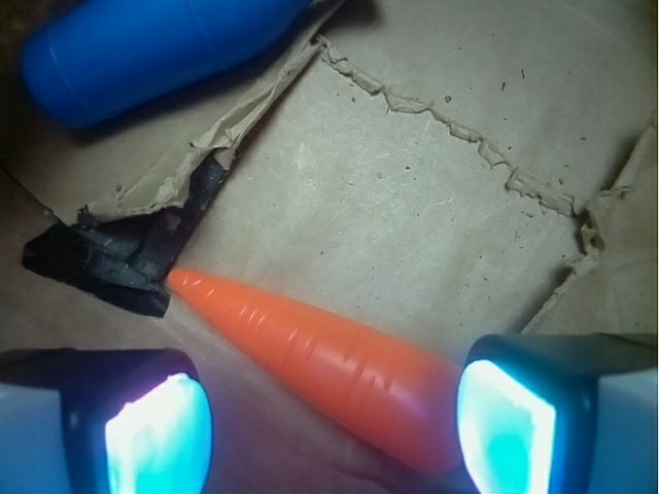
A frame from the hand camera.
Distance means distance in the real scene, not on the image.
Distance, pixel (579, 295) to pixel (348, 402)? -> The distance is about 0.077 metres.
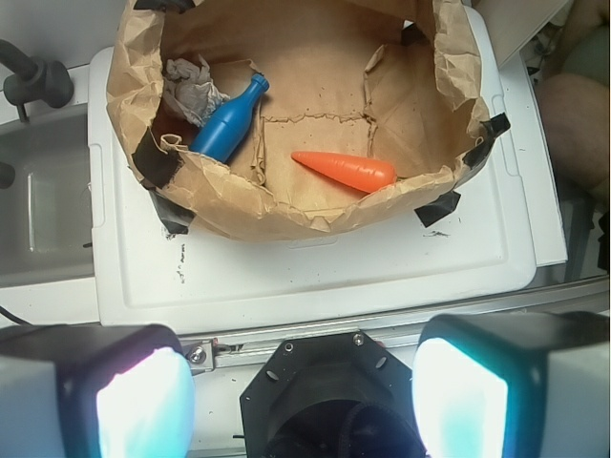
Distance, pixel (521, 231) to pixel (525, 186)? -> The distance is about 0.045 metres.
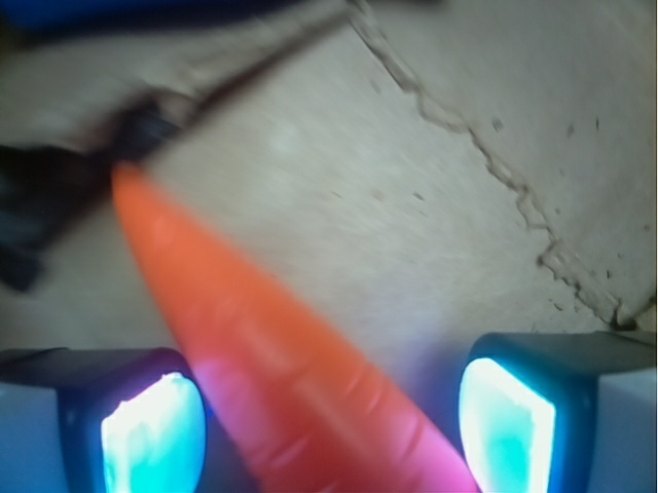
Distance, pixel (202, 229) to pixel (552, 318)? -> The distance is about 0.081 metres.
